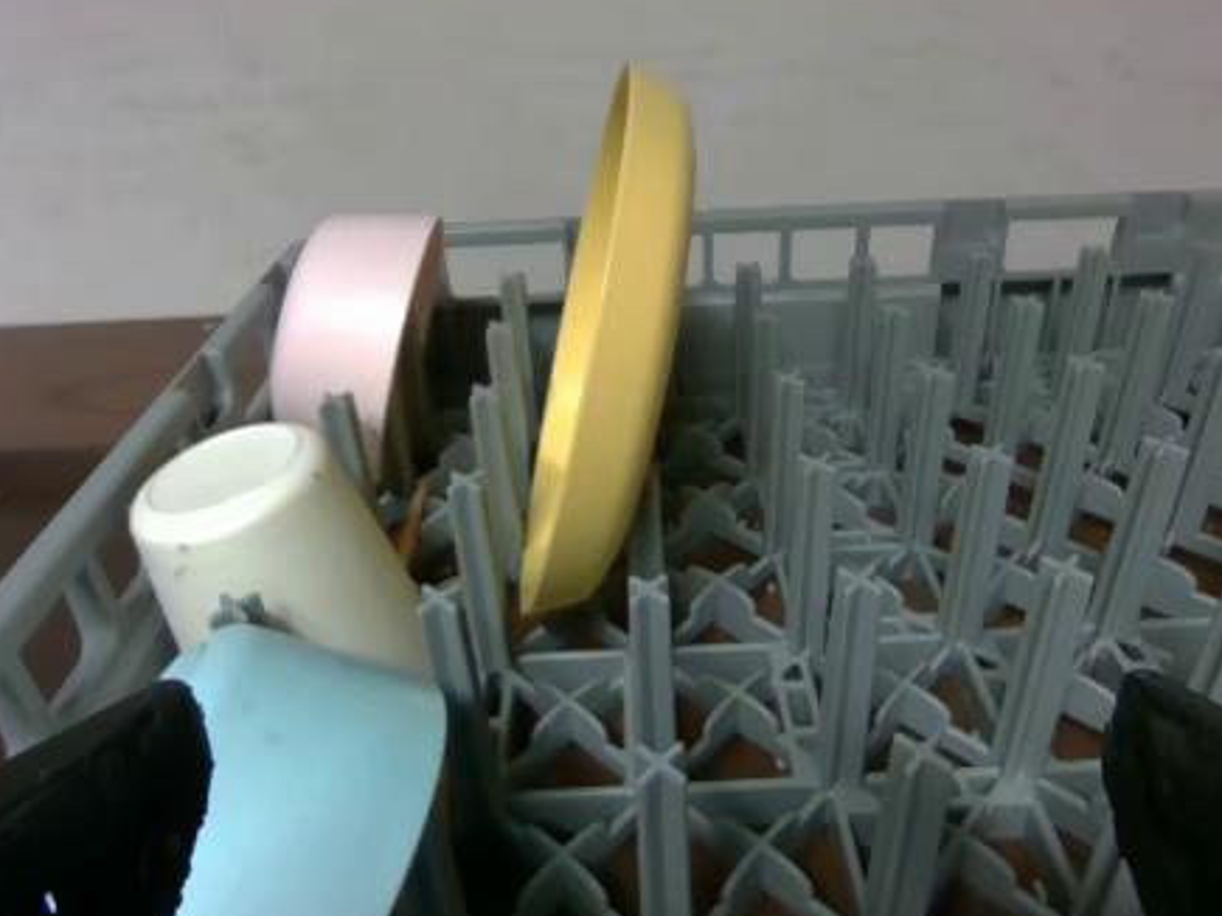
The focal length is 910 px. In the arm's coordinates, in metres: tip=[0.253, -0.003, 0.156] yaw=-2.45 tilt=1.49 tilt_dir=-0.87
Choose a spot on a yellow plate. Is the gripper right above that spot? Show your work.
Yellow plate: at (625, 293)
Going straight down, the gripper lands: below the picture
Offset right in the picture ≈ -0.004 m
Offset up in the picture ≈ 0.145 m
Picture right, in the arm's axes = (cos(yaw), sin(yaw)) = (cos(-2.45), sin(-2.45)) = (-0.770, -0.638)
Picture up, in the arm's axes = (-sin(yaw), cos(yaw)) = (0.638, -0.770)
Move = offset right × picture right + offset up × picture up = -0.004 × (-0.770, -0.638) + 0.145 × (0.638, -0.770) = (0.096, -0.109) m
New position = tip + move = (0.253, -0.003) + (0.096, -0.109) = (0.349, -0.112) m
Distance to move = √(0.096² + (-0.109)²) = 0.145 m
Lined up (within 0.02 m)? 0.145 ≥ 0.02, so no
